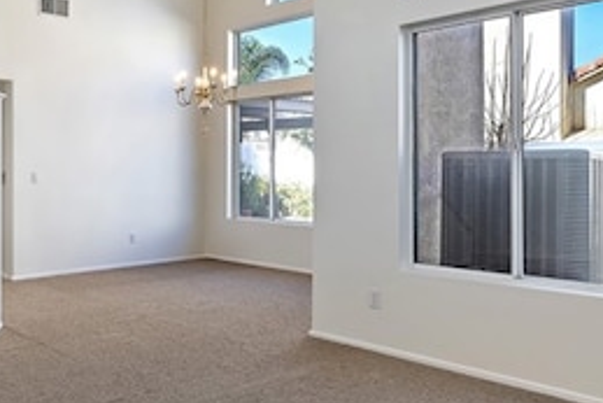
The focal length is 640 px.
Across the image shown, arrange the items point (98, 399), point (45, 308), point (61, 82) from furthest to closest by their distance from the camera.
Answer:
1. point (61, 82)
2. point (45, 308)
3. point (98, 399)

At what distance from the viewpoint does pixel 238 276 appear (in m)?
7.88

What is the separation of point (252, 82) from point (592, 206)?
5.24m

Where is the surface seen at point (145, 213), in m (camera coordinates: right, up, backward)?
(-2.13, -0.16, -8.49)

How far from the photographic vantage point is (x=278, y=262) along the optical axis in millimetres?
8591

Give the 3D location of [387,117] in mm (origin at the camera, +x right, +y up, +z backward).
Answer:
(544, 597, -4789)

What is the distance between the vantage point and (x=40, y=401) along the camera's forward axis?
11.0ft

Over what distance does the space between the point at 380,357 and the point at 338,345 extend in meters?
0.34

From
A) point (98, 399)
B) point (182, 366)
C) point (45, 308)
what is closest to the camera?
point (98, 399)

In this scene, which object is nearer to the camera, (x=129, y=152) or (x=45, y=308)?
(x=45, y=308)

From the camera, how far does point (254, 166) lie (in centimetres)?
898

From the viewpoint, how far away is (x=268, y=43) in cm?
875

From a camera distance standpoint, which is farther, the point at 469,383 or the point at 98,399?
the point at 469,383

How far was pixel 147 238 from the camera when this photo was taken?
8544mm

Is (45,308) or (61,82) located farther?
(61,82)

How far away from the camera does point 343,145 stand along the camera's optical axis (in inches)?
197

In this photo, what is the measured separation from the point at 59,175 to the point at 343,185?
13.1ft

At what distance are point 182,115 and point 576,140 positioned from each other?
5676 mm

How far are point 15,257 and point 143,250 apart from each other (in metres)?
1.94

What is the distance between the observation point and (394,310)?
4.85m

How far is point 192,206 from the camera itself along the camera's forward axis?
30.3 feet

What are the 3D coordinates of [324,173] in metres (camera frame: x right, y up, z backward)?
(0.13, 0.22, -5.10)

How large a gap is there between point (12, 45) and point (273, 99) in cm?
349
